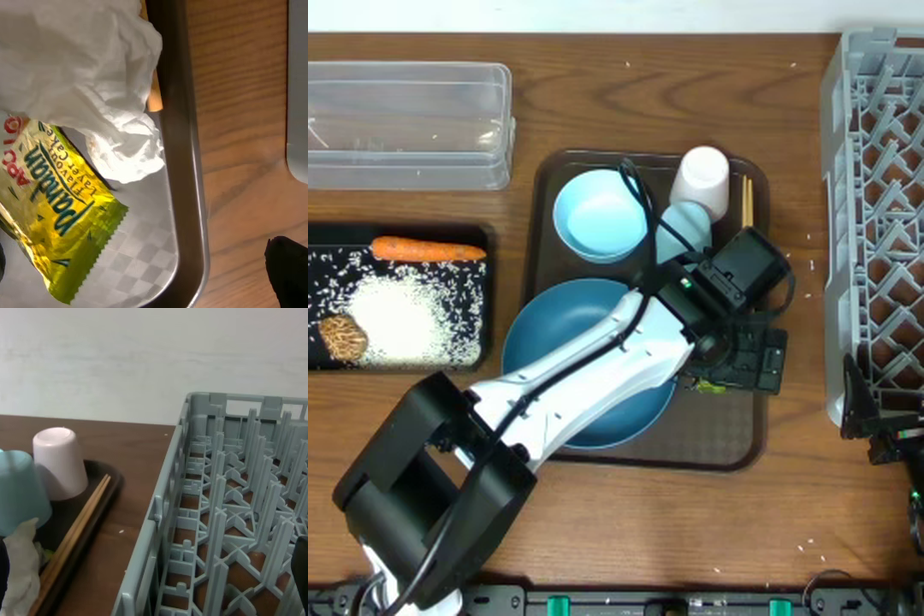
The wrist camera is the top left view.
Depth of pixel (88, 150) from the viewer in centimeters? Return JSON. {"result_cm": 12.9}
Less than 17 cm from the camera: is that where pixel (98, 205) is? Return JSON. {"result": true}
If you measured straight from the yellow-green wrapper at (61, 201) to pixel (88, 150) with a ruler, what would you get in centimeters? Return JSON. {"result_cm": 2.6}
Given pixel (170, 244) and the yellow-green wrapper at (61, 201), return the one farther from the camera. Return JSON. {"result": "pixel (170, 244)"}
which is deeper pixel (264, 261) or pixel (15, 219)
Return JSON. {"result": "pixel (264, 261)"}
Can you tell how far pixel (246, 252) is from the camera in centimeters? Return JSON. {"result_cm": 21.0}
